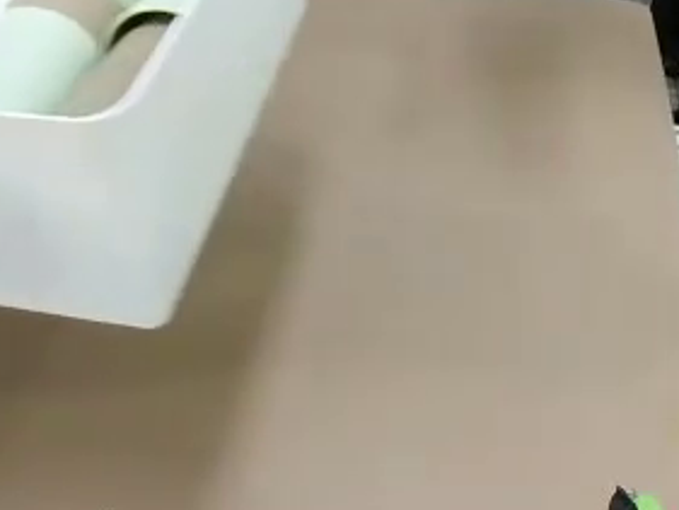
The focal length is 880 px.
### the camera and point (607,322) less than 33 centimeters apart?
no

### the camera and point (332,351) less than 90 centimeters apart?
yes

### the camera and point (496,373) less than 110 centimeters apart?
yes

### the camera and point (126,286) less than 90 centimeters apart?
yes

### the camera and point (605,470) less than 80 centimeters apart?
yes

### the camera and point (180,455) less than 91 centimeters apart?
yes

